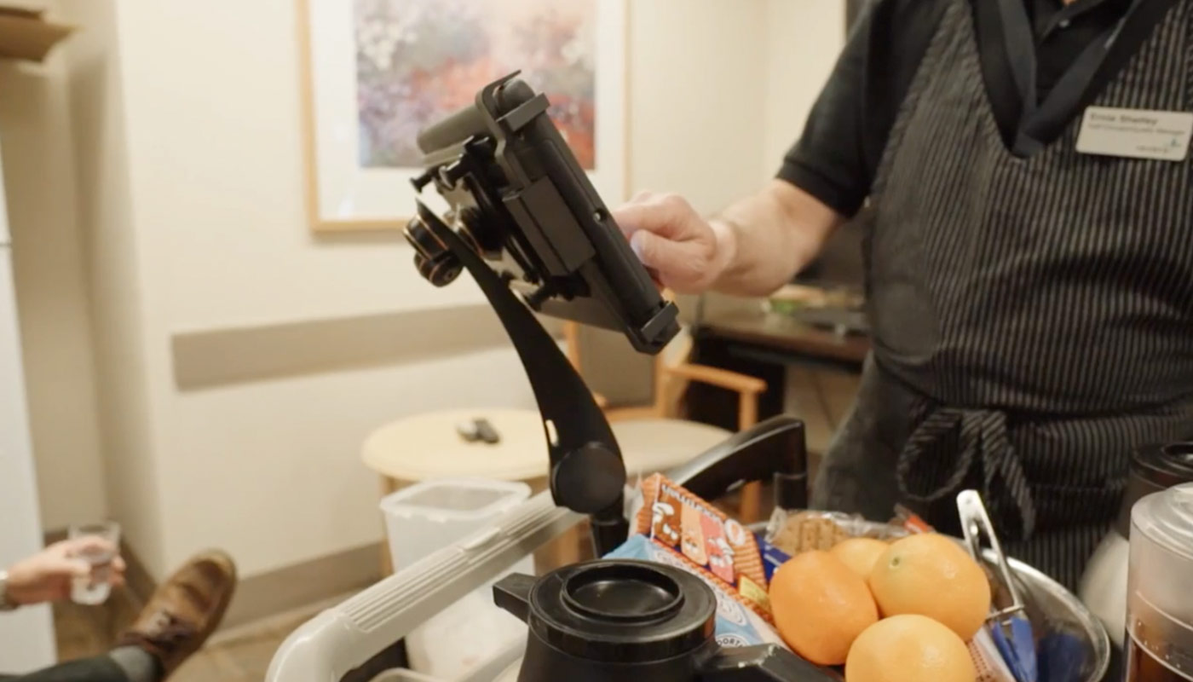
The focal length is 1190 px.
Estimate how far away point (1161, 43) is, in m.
1.031
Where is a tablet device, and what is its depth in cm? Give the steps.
Position in the image: (538, 217)
Endpoints: (447, 118), (658, 351)
Span in pixels = sqrt((658 - 447)^2 + (351 - 118)^2) = 314 px
Real span: about 20.9 cm
Distance = focal length * real span / span in pixels = 1190 * 20.9 / 314 = 79.2 cm
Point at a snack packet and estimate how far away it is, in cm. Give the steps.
Position in the image: (727, 602)
Endpoints: (631, 538), (784, 648)
Span in pixels = sqrt((784 - 631)^2 + (648 - 538)^2) = 188 px
Real span: about 12.6 cm
Distance = focal length * real span / span in pixels = 1190 * 12.6 / 188 = 79.8 cm
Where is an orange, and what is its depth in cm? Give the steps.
Position in the image: (821, 607)
Endpoints: (797, 556), (844, 661)
Span in pixels = sqrt((844 - 797)^2 + (661 - 556)^2) = 115 px
Real span: about 7.7 cm
Distance = focal length * real span / span in pixels = 1190 * 7.7 / 115 = 79.7 cm
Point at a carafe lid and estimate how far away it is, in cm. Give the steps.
Position in the image: (623, 610)
Endpoints: (530, 608), (713, 613)
Span in pixels = sqrt((713 - 530)^2 + (613 - 608)^2) = 183 px
Real span: about 10.2 cm
Distance = focal length * real span / span in pixels = 1190 * 10.2 / 183 = 66.3 cm
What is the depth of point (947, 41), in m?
1.174
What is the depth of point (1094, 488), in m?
1.074
